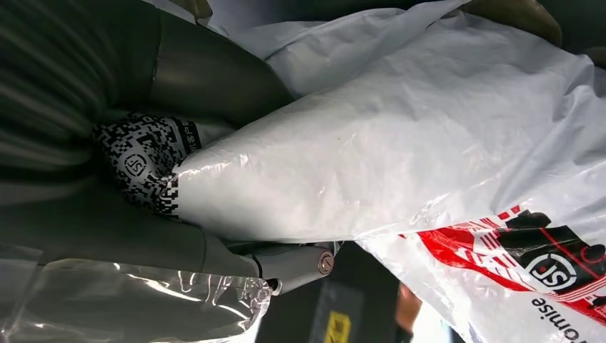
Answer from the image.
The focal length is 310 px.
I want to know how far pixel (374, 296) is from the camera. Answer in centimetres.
33.1 centimetres
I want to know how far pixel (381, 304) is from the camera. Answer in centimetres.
33.2 centimetres
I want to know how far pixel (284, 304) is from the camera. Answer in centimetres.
29.8 centimetres
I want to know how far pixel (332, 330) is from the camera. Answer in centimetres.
30.9 centimetres
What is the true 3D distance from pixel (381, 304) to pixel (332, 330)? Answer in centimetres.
6.2 centimetres
